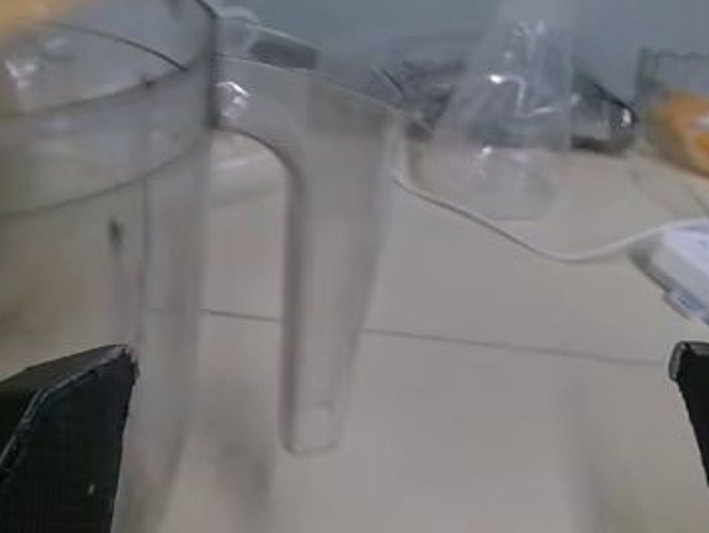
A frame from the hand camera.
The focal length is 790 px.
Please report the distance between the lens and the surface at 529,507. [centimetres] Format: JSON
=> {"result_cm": 32}
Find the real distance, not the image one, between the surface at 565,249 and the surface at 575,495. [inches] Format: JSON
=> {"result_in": 9}
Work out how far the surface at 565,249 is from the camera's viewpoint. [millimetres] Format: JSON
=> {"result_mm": 515}
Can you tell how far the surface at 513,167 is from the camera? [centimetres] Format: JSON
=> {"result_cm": 56}
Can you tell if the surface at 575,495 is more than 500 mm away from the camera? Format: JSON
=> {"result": false}
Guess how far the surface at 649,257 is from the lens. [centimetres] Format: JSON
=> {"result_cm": 51}
